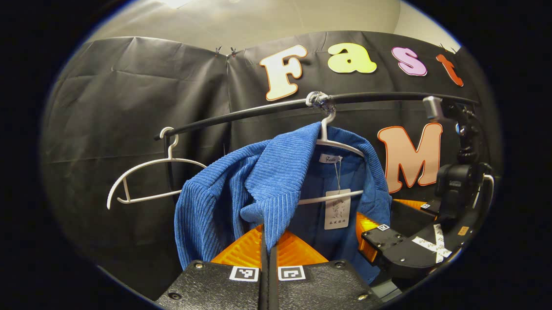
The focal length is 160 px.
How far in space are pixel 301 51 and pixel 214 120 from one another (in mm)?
649

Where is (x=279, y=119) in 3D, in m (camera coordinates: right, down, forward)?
(0.015, -0.184, 0.690)

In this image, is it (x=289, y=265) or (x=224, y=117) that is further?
(x=224, y=117)

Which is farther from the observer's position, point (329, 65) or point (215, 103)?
point (215, 103)

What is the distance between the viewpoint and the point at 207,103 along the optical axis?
2.227 ft

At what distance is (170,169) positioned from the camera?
0.332m

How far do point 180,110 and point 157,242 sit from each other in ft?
2.027

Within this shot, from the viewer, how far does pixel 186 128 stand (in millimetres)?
300

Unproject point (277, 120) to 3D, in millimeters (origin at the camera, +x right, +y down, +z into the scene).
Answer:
(6, -180, 694)

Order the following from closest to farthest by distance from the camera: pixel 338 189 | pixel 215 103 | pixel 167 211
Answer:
pixel 338 189, pixel 167 211, pixel 215 103

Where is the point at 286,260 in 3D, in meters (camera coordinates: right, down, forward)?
(0.008, 0.076, 0.078)

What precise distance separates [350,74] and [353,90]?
0.096 metres

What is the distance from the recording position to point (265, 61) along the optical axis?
704 millimetres

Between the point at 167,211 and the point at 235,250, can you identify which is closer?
the point at 235,250

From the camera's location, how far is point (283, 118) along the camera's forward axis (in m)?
0.682

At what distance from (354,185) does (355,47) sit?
0.749 metres

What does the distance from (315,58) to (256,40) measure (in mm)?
521

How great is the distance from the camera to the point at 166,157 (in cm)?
33.0

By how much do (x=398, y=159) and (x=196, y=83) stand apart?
97.4cm

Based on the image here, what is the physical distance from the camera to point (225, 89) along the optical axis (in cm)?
79.3

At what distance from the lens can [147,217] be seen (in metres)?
0.366

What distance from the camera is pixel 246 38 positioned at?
823mm

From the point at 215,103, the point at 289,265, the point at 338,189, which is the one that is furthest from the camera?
the point at 215,103
